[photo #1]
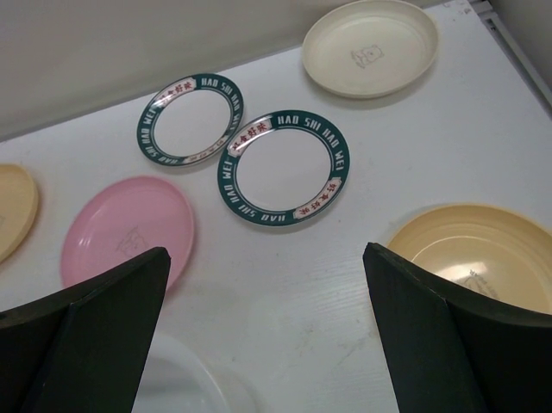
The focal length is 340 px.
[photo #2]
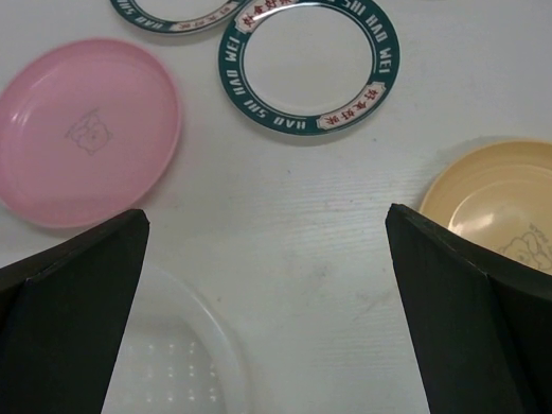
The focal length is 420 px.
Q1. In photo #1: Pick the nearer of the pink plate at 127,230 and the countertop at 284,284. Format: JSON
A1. {"estimate": "countertop"}

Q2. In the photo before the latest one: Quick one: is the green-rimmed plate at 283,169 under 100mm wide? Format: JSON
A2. {"estimate": false}

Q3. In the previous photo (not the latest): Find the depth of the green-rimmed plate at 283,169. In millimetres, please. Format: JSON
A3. {"estimate_mm": 467}

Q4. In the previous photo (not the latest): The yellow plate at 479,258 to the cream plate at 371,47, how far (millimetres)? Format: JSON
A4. {"estimate_mm": 350}

